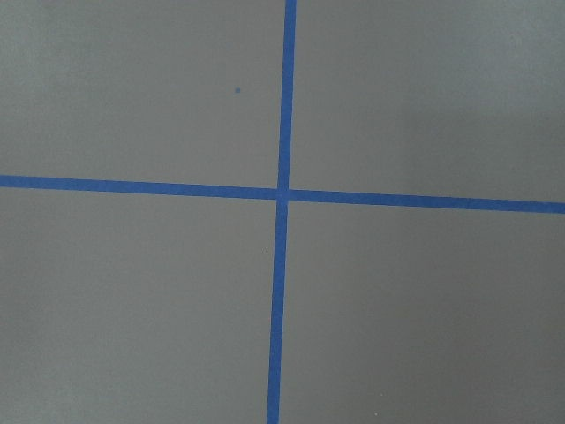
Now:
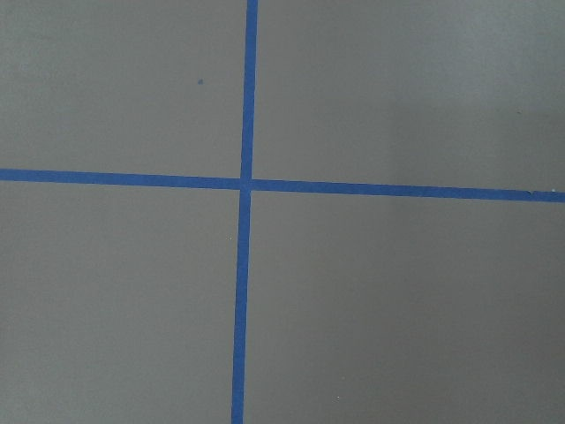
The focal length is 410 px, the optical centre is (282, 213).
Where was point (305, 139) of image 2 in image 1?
[444, 123]
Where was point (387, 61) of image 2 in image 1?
[530, 39]
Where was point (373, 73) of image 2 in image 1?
[516, 52]
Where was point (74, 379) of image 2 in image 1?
[218, 363]
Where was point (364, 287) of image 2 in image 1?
[506, 279]
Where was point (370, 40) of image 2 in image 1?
[512, 16]
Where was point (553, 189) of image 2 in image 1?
out of view
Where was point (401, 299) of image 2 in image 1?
[545, 292]
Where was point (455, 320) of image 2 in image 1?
out of view
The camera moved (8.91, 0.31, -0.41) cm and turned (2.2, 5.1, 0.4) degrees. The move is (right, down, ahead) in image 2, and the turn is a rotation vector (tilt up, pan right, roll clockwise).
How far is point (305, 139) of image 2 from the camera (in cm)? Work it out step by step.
In image 1: (444, 123)
Lens distortion: small
Without the rotation = (444, 123) rotated by (-2.2, -5.1, -0.4) degrees = (402, 141)
Parallax in x = 402 - 305 = 97 px
Pixels from centre = 402 - 282 = 120 px
Depth = (focal length * move right - pixels from centre * move ahead) / parallax = (410 * 8.91 - 120 * (-0.41)) / 97 = (3653.1 - (-49.2)) / 97 = 3702.3 / 97 = 38.2 cm
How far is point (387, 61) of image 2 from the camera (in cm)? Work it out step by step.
In image 1: (530, 39)
Lens distortion: small
Without the rotation = (530, 39) rotated by (-2.2, -5.1, -0.4) degrees = (478, 63)
Parallax in x = 478 - 387 = 91 px
Pixels from centre = 478 - 282 = 196 px
Depth = (focal length * move right - pixels from centre * move ahead) / parallax = (410 * 8.91 - 196 * (-0.41)) / 91 = (3653.1 - (-80.36)) / 91 = 3733.46 / 91 = 41.0 cm
